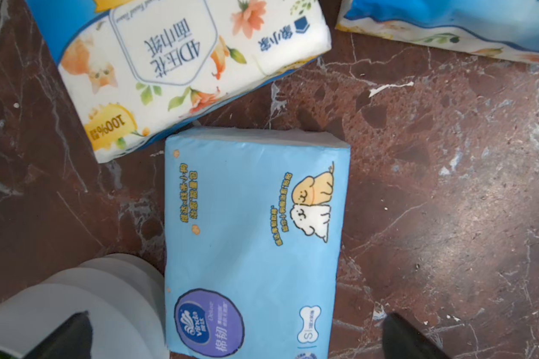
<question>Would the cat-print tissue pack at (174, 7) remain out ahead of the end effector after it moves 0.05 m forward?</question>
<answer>Yes.</answer>
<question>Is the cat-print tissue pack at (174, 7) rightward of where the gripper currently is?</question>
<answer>No.</answer>
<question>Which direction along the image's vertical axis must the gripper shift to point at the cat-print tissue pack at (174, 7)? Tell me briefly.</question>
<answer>Up from the camera's view.</answer>
